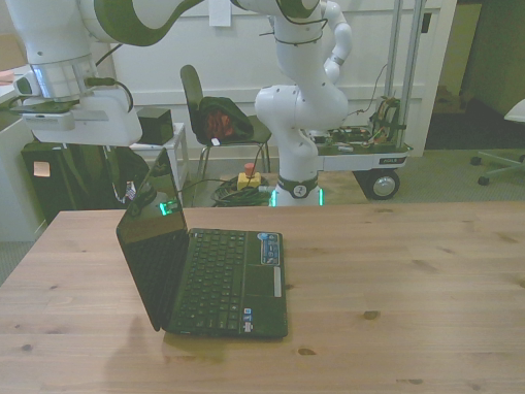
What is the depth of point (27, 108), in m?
0.637
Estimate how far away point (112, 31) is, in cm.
53.3
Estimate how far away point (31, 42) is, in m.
0.539
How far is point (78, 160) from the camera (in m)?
0.686
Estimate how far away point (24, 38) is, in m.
0.542
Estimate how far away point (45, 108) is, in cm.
63.1
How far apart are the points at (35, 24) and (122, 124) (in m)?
0.158
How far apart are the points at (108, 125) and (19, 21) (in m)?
0.164
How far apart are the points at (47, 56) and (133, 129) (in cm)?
14.2
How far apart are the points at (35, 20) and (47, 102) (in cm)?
12.3
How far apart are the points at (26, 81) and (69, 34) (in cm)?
10.5
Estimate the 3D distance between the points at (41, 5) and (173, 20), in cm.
16.7
